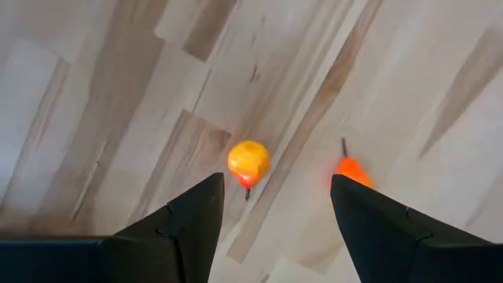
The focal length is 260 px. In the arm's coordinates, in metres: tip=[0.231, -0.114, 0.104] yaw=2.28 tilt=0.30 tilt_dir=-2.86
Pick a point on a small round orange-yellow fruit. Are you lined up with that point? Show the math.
Small round orange-yellow fruit: pixel (249, 160)
Going straight down, the gripper lands at: (255, 163)
Offset right in the picture ≈ -0.004 m
Offset up in the picture ≈ 0.002 m
Picture right, in the arm's axes = (cos(yaw), sin(yaw)) = (cos(2.28), sin(2.28)) = (-0.651, 0.759)
Picture up, in the arm's axes = (-sin(yaw), cos(yaw)) = (-0.759, -0.651)
Move = offset right × picture right + offset up × picture up = -0.004 × (-0.651, 0.759) + 0.002 × (-0.759, -0.651) = (0.001, -0.004) m
Goal = tip + move = (0.231, -0.114) + (0.001, -0.004) = (0.232, -0.118) m
Distance to move = √(0.001² + (-0.004)²) = 0.004 m
Lined up (within 0.02 m)? 0.004 < 0.02, so yes
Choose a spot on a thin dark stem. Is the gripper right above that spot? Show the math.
Thin dark stem: pixel (344, 147)
Going straight down, the gripper lands at: (255, 163)
Offset right in the picture ≈ 0.075 m
Offset up in the picture ≈ 0.009 m
Picture right, in the arm's axes = (cos(yaw), sin(yaw)) = (cos(2.28), sin(2.28)) = (-0.651, 0.759)
Picture up, in the arm's axes = (-sin(yaw), cos(yaw)) = (-0.759, -0.651)
Move = offset right × picture right + offset up × picture up = 0.075 × (-0.651, 0.759) + 0.009 × (-0.759, -0.651) = (-0.056, 0.051) m
Goal = tip + move = (0.231, -0.114) + (-0.056, 0.051) = (0.175, -0.063) m
Distance to move = √((-0.056)² + 0.051²) = 0.076 m
Lined up (within 0.02 m)? 0.076 ≥ 0.02, so no
